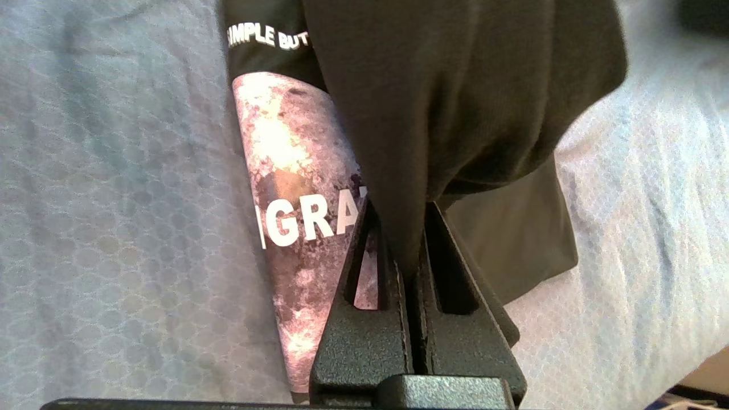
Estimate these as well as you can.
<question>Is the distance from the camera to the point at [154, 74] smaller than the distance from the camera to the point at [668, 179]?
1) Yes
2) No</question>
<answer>1</answer>
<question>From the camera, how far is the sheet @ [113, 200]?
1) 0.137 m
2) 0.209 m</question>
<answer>1</answer>
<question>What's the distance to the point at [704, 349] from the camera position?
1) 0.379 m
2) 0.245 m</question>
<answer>1</answer>
